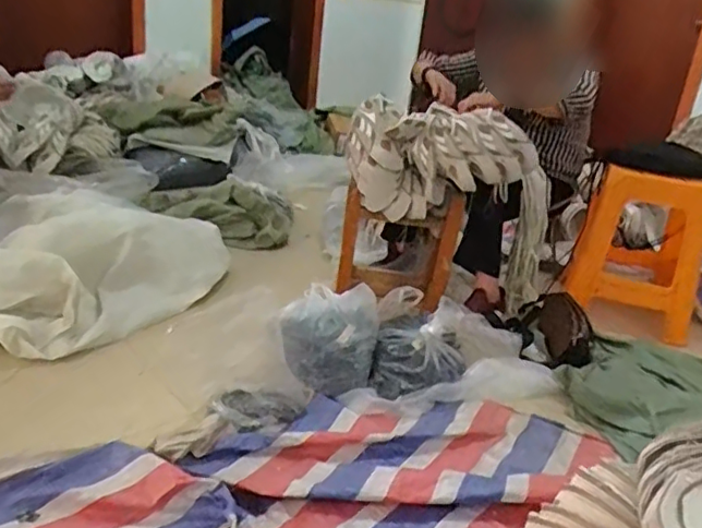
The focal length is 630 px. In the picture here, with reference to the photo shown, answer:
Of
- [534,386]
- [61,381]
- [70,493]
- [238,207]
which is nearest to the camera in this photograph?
[70,493]

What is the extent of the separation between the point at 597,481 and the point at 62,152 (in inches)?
70.48

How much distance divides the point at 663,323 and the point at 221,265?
4.015 feet

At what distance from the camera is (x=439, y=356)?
1.443 metres

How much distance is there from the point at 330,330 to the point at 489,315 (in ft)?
1.650

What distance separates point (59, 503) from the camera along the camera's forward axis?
100.4cm

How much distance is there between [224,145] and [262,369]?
156.4 centimetres

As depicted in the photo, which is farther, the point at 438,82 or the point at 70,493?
the point at 438,82

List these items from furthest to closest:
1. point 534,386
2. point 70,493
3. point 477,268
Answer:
point 477,268 → point 534,386 → point 70,493

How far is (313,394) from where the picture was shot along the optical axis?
1.345 m

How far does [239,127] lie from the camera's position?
2.604 metres

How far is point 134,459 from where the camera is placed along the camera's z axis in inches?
41.97

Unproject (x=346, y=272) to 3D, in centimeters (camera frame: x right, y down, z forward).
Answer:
(-1.4, 2.3, 176.7)

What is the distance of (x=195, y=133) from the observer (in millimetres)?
2647

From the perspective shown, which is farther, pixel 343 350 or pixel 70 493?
pixel 343 350

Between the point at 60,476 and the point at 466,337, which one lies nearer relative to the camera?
the point at 60,476

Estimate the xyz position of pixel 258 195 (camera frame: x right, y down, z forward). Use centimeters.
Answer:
(-32.2, -23.9, 220.3)

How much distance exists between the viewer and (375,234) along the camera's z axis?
2.040 metres

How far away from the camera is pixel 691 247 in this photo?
1.720 metres

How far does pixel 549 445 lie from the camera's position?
128.8 cm

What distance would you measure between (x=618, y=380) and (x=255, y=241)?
1178mm

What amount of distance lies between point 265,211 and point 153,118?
75.9 cm

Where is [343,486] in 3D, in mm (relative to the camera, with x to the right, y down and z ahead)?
(-13, 394, 1117)
